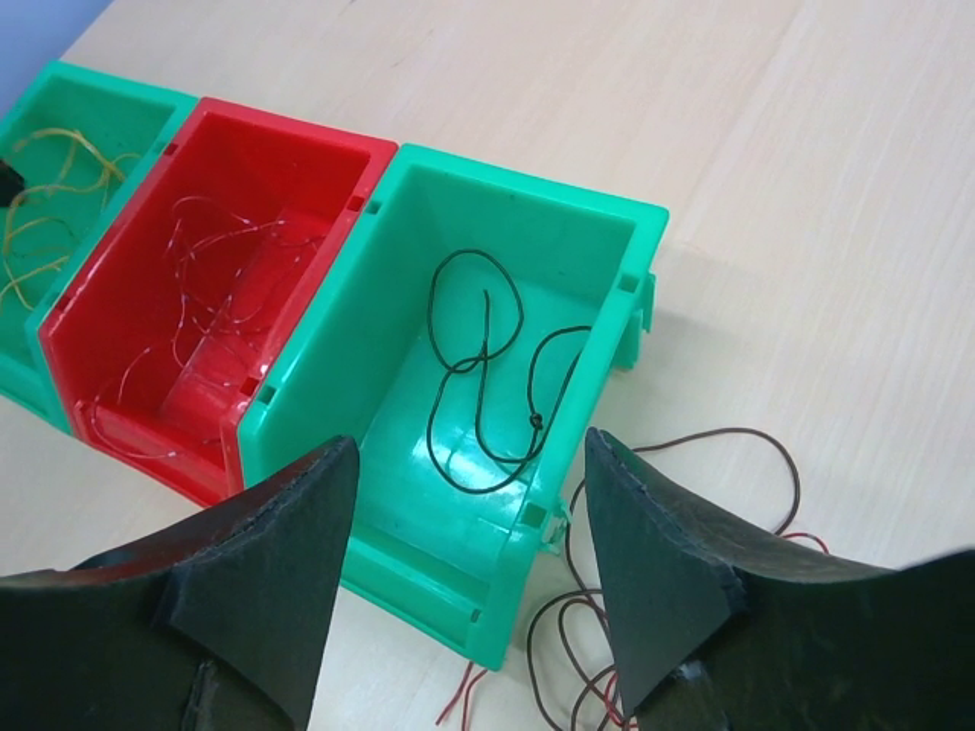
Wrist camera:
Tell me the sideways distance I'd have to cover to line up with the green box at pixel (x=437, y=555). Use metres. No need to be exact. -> left by 0.02 m
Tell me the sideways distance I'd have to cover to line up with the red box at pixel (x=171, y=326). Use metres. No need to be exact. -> left by 0.16 m
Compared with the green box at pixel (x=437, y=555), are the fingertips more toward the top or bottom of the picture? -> top
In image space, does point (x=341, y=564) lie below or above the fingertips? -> below
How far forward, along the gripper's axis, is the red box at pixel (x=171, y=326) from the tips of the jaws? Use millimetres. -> around 140 mm
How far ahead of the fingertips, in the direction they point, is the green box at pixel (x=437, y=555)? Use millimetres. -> around 28 mm
